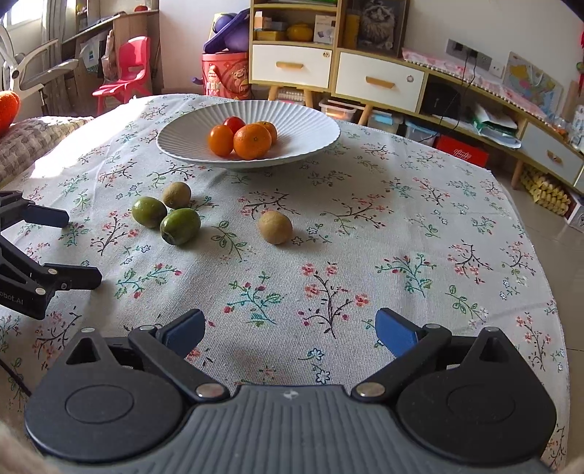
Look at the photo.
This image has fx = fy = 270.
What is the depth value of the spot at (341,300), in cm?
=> 18.1 cm
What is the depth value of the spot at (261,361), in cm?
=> 14.7 cm
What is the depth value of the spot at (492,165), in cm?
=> 107.6 cm
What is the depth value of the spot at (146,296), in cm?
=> 16.6 cm
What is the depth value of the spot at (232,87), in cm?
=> 113.4 cm
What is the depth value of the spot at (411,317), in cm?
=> 17.4 cm
